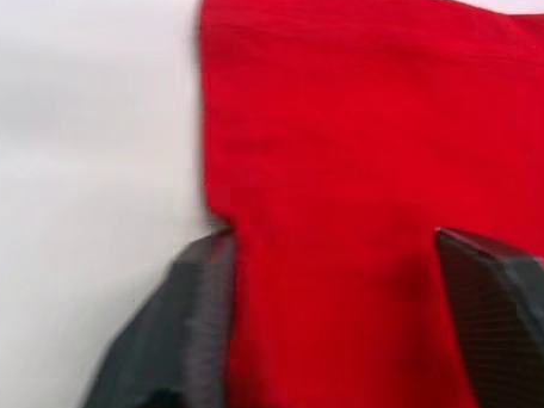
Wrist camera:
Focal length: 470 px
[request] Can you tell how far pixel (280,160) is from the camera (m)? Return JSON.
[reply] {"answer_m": 0.10}
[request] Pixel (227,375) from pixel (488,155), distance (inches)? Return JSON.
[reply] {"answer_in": 3}
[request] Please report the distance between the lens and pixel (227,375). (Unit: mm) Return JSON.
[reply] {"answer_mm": 79}
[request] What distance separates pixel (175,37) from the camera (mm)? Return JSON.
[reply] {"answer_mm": 124}
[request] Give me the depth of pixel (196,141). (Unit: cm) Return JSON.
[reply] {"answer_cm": 12}
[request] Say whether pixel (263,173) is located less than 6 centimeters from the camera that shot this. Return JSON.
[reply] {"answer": false}
